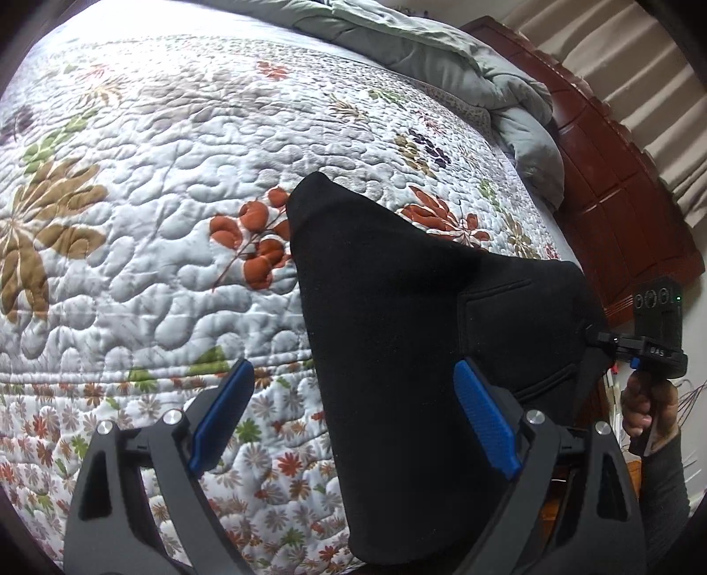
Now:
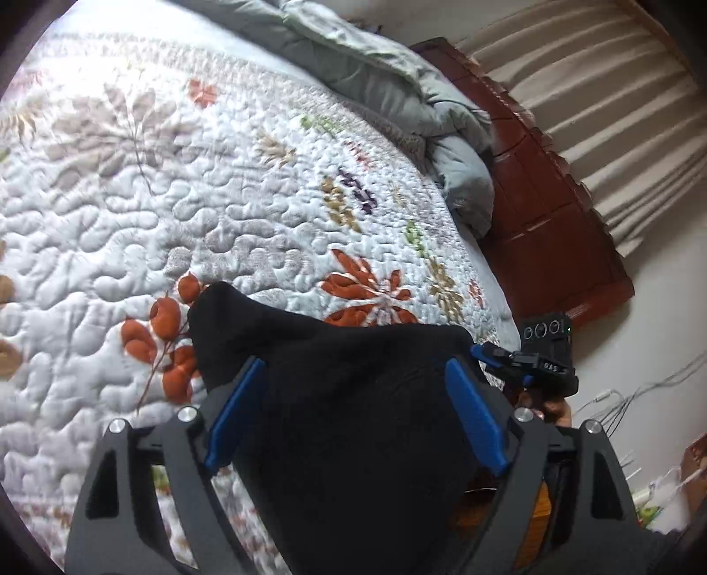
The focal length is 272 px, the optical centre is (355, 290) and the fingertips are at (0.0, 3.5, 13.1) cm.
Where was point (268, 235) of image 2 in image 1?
[349, 168]
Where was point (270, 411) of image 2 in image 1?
[357, 287]
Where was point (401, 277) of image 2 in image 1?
[479, 221]
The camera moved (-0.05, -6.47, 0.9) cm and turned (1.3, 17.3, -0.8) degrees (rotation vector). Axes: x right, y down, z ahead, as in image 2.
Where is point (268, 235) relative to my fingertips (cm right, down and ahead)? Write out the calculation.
Same point in image 1: (349, 168)
Lens distortion: too large to triangulate
Depth ≈ 22.5 cm
Right of the camera ≈ -7.6 cm
Down from the camera ≈ -4.8 cm
From the fingertips = (right, down, depth) - fingertips = (-7.6, -4.8, 22.5) - (0.0, 3.5, 13.1) = (-7.6, -8.3, 9.4) cm
Is that point where the fingertips would close? no
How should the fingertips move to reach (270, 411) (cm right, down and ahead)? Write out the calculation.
Same point in image 1: (357, 287)
Lens distortion: too large to triangulate
Depth ≈ 14.9 cm
Right of the camera ≈ -5.2 cm
Down from the camera ≈ 7.4 cm
From the fingertips = (right, down, depth) - fingertips = (-5.2, 7.4, 14.9) - (0.0, 3.5, 13.1) = (-5.2, 3.9, 1.8) cm
Is that point where the fingertips would close? no
